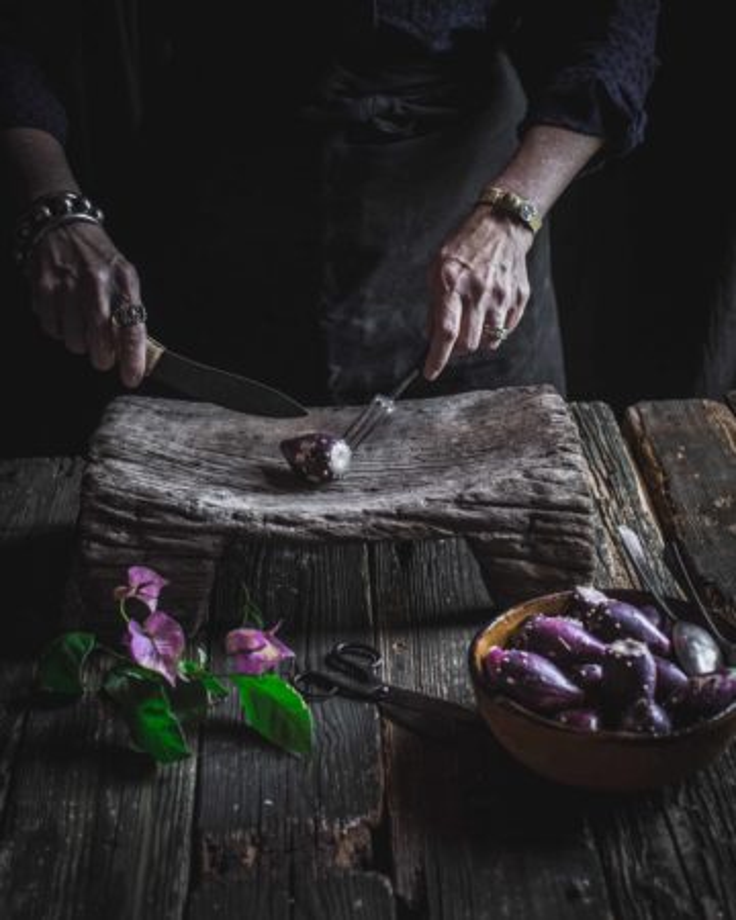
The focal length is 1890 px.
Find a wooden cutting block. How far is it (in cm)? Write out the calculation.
Position in the image: (383, 493)
Edges: (84, 501), (587, 485)
Size in the image = sqrt((587 - 84)**2 + (501 - 485)**2) = 503 px
Real size ~ 36.5 cm
Depth = focal length * real size / size in the image = 1890 * 36.5 / 503 = 137.1 cm
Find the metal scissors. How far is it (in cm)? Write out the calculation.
Position in the image: (389, 698)
Edges: (299, 671), (477, 726)
Size in the image = sqrt((477 - 299)**2 + (726 - 671)**2) = 186 px
Real size ~ 12.7 cm
Depth = focal length * real size / size in the image = 1890 * 12.7 / 186 = 129.0 cm
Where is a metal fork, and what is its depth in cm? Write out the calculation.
Position in the image: (377, 411)
Edges: (346, 442), (420, 369)
Size in the image = sqrt((420 - 346)**2 + (442 - 369)**2) = 104 px
Real size ~ 8.2 cm
Depth = focal length * real size / size in the image = 1890 * 8.2 / 104 = 149.0 cm
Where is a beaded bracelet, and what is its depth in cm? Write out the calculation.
Position in the image: (50, 221)
Edges: (13, 242), (88, 199)
Size in the image = sqrt((88 - 13)**2 + (242 - 199)**2) = 86 px
Real size ~ 6.8 cm
Depth = focal length * real size / size in the image = 1890 * 6.8 / 86 = 149.4 cm
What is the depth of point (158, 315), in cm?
169.3
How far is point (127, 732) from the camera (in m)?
1.268
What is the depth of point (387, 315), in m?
1.649
